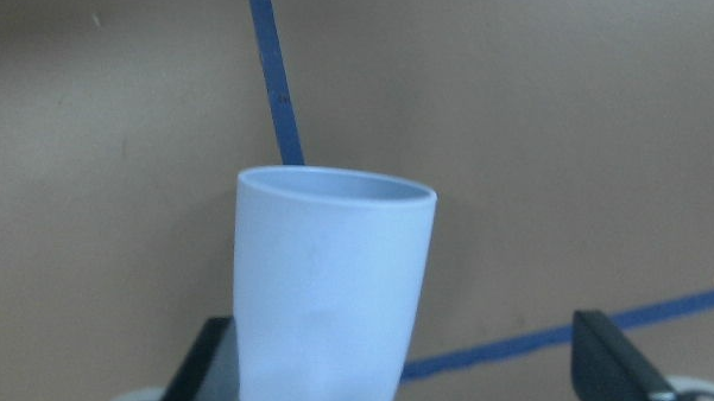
Q: pointing at the cup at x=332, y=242: required horizontal and vertical move
(A) 0.021 meters right, 0.018 meters up
(B) 0.021 meters left, 0.018 meters up
A: (B) 0.021 meters left, 0.018 meters up
Q: Along the approach axis only, how far from the fingertips to the cup?
(A) 0.024 meters
(B) 0.012 meters
A: (A) 0.024 meters
